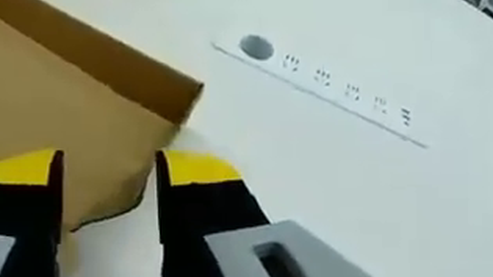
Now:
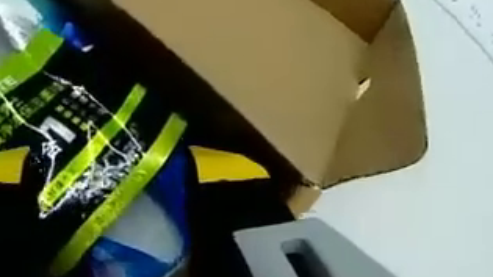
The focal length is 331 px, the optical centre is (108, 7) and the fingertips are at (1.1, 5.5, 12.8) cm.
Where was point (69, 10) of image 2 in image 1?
out of view
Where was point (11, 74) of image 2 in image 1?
out of view
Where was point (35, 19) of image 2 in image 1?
out of view
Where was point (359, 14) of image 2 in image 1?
[163, 101]
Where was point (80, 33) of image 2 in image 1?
out of view
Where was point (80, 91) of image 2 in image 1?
out of view
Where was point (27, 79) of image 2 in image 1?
out of view
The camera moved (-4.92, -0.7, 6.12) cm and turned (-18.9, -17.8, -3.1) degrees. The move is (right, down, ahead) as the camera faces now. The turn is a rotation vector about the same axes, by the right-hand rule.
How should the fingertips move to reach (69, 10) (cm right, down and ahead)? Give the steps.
Match in image 1: out of view, so can't triangulate
Estimated depth: about 18.9 cm
Right of the camera = (x - centre x) * depth / focal length = (69 - 108) * 18.9 / 331 = -2.2 cm
Down from the camera = (y - centre y) * depth / focal length = (10 - 7) * 18.9 / 331 = 0.2 cm
From the fingertips = (right, down, depth) - fingertips = (-2.2, 0.2, 18.9) - (1.1, 5.5, 12.8) = (-3.3, -5.3, 6.1) cm
Is that point where the fingertips would close? no
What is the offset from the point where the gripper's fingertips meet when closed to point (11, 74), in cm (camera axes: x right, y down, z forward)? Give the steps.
Match in image 1: out of view, so can't triangulate
Estimated depth: about 15.9 cm
Right of the camera: about -4.8 cm
Down from the camera: about 3.4 cm
From the fingertips = (right, down, depth) - fingertips = (-4.8, 3.4, 15.9) - (1.1, 5.5, 12.8) = (-5.9, -2.1, 3.1) cm
Is that point where the fingertips would close? no
